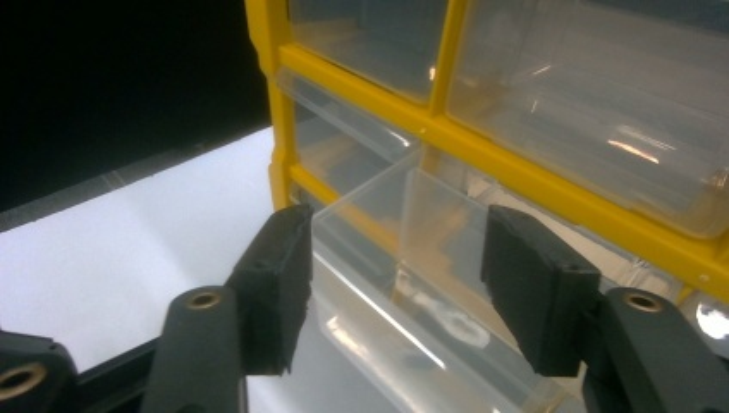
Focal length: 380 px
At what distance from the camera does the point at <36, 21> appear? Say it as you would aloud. thirty-five centimetres
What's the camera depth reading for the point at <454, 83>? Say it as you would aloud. seventeen centimetres
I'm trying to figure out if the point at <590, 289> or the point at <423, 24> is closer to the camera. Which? the point at <590, 289>
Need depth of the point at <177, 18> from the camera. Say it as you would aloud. forty-three centimetres
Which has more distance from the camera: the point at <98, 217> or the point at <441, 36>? the point at <98, 217>
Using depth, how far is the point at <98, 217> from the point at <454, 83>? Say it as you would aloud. forty-two centimetres
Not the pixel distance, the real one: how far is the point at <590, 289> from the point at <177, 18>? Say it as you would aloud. fifty centimetres
